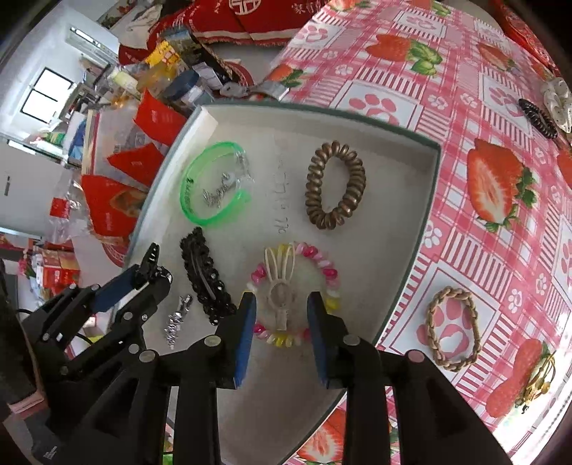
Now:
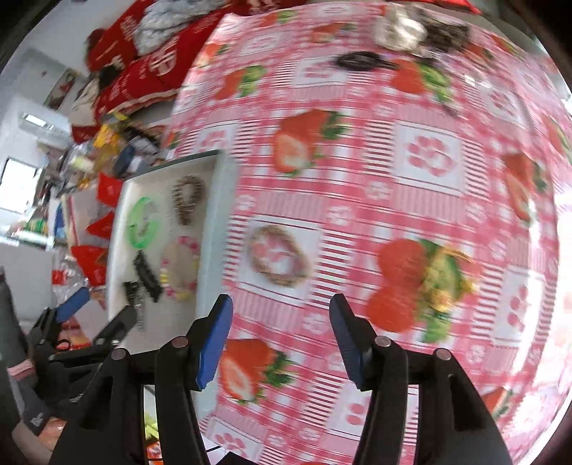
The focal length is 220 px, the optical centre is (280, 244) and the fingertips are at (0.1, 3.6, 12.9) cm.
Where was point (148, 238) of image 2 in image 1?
[223, 214]
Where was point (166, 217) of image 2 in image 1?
[270, 193]
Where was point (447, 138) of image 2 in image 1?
out of view
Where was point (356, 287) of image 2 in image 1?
[494, 377]
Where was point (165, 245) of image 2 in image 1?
[263, 243]
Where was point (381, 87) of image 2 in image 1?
[554, 165]
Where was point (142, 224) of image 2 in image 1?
[214, 185]
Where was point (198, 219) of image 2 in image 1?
[347, 227]
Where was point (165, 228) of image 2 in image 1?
[265, 212]
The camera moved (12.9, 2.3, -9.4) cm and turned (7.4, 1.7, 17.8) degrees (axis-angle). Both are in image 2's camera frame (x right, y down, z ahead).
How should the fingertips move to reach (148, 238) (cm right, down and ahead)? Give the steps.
Match in image 1: (223, 214)
Lens distortion: too large to triangulate
Estimated depth ≈ 26.6 cm
Right of the camera ≈ -18.3 cm
Down from the camera ≈ -0.9 cm
From the fingertips = (right, down, depth) - fingertips = (-18.3, -0.9, 26.6) - (0.1, 3.6, 12.9) = (-18.4, -4.5, 13.7) cm
Between the fingers? no
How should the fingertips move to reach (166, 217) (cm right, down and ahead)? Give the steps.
Match in image 1: (270, 193)
Lens distortion: too large to triangulate
Estimated depth ≈ 25.9 cm
Right of the camera ≈ -14.9 cm
Down from the camera ≈ -3.5 cm
From the fingertips = (right, down, depth) - fingertips = (-14.9, -3.5, 25.9) - (0.1, 3.6, 12.9) = (-15.0, -7.1, 13.0) cm
Between the fingers? no
